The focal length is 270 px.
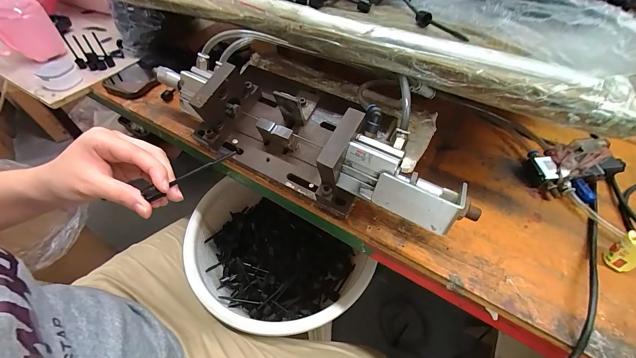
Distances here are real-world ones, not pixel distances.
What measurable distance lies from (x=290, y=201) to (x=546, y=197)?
1.083 feet

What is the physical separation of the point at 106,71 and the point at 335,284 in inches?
24.44

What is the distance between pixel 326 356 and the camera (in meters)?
0.428

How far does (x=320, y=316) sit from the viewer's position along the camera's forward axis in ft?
1.388

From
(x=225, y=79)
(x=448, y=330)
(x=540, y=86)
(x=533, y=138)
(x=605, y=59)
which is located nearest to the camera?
(x=605, y=59)

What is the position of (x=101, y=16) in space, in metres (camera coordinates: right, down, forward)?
(-0.544, -0.409, 0.691)

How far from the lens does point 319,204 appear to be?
339mm

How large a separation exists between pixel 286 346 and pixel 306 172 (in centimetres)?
28.5

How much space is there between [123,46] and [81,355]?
0.569 m

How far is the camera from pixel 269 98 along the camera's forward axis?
1.320 feet

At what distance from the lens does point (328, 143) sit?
10.78 inches

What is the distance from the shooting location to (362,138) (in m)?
0.286

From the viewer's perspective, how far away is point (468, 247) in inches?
12.22

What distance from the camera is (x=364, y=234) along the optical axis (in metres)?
0.322

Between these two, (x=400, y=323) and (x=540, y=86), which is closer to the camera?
(x=540, y=86)

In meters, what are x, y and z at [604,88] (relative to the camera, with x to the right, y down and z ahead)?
(0.253, -0.080, 0.243)

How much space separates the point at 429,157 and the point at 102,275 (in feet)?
1.637

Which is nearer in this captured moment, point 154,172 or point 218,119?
point 154,172

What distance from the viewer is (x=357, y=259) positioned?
22.72 inches

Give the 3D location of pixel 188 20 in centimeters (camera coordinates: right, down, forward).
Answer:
(-30.4, -37.2, 64.4)

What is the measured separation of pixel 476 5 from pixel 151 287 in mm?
560

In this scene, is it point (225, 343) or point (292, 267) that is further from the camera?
point (292, 267)

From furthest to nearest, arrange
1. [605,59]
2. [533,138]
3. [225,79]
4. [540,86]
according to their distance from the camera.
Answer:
[533,138], [225,79], [540,86], [605,59]
